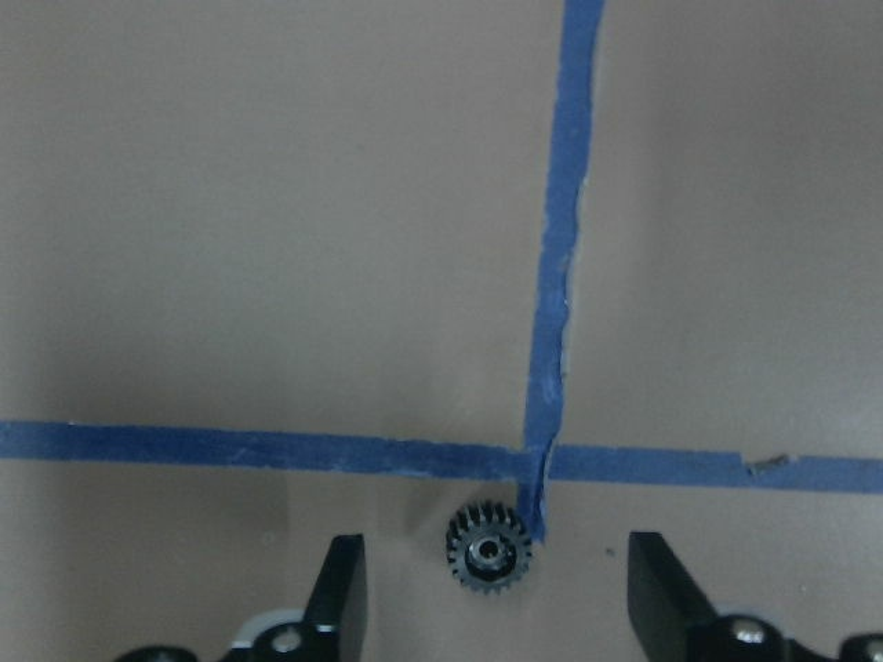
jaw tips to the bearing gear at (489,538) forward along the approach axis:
0.007 meters
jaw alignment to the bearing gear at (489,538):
Left: 0.001 meters, up: 0.003 meters
